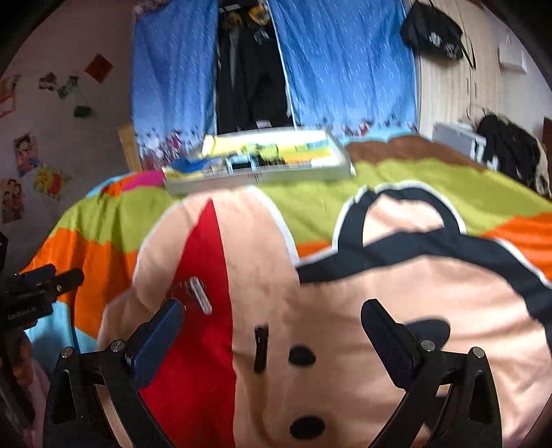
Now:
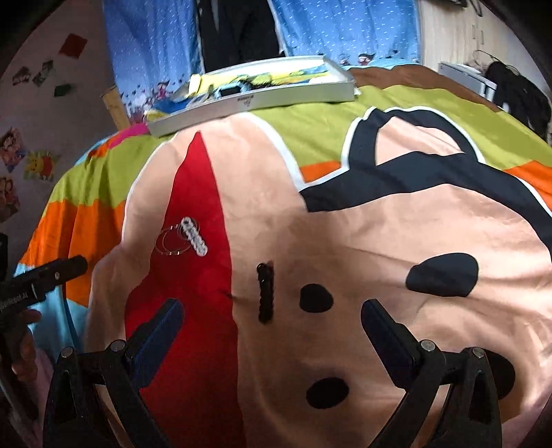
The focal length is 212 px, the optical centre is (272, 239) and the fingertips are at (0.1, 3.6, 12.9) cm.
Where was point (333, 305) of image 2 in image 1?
[317, 362]
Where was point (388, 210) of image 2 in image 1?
[370, 281]
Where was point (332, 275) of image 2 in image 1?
[318, 338]
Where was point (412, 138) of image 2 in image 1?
[398, 217]
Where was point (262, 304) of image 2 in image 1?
[256, 359]
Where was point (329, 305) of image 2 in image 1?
[314, 362]
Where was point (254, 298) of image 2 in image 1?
[250, 354]
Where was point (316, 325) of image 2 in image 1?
[301, 377]
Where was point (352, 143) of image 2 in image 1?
[343, 225]
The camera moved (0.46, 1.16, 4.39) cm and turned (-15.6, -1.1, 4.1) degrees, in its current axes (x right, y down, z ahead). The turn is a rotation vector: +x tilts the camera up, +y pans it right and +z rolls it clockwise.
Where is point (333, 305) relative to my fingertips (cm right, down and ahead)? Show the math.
In image 1: (317, 362)
Lens distortion: too large to triangulate
Depth by eye: about 15.3 cm
Right of the camera: about 4.7 cm
Down from the camera: about 5.1 cm
Offset = (right, down, depth) - fingertips = (4.7, 5.1, 15.3) - (0.1, 3.6, 12.9) = (4.6, 1.5, 2.4) cm
Is that point where the fingertips would close? no
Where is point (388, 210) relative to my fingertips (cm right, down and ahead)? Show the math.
In image 1: (370, 281)
Lens distortion: too large to triangulate
Depth by eye: about 21.0 cm
Right of the camera: about 12.9 cm
Down from the camera: about -3.3 cm
Offset = (right, down, depth) - fingertips = (12.9, -3.3, 21.0) - (0.1, 3.6, 12.9) = (12.8, -6.9, 8.1) cm
Is that point where the fingertips would close? no
